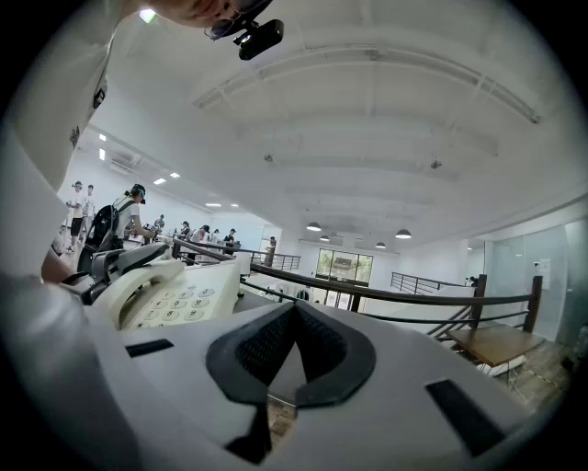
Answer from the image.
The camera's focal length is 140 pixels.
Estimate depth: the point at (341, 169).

It's 12 ft away.

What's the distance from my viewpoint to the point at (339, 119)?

7 ft from the camera.

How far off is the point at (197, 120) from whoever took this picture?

The point at (197, 120) sits about 7 ft away.

